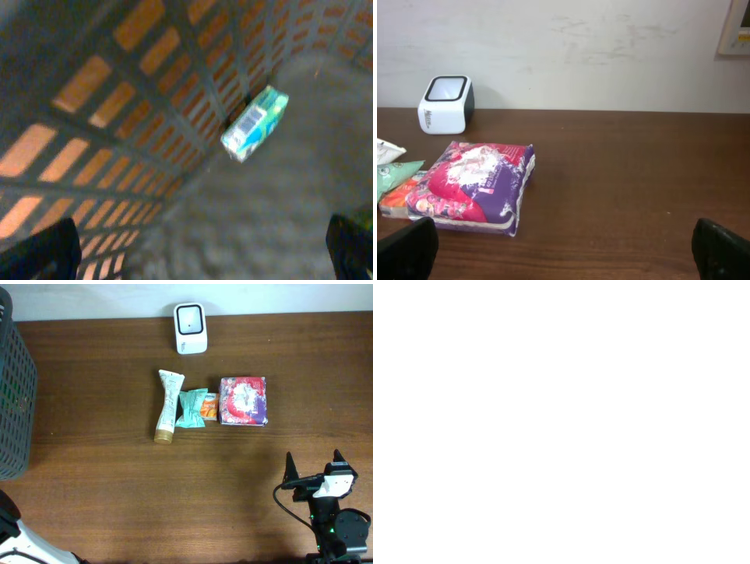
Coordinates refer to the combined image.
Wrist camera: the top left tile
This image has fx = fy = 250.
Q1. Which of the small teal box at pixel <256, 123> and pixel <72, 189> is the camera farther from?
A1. The small teal box at pixel <256, 123>

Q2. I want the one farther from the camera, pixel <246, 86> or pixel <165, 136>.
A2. Pixel <246, 86>

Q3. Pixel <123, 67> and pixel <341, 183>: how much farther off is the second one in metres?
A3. 0.136 m

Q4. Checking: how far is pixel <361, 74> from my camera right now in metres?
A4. 0.265 m

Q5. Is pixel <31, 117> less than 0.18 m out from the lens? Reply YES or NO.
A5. YES

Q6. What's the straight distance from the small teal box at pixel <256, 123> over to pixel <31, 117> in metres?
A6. 0.186 m

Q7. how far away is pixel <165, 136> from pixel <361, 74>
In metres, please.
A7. 0.233 m

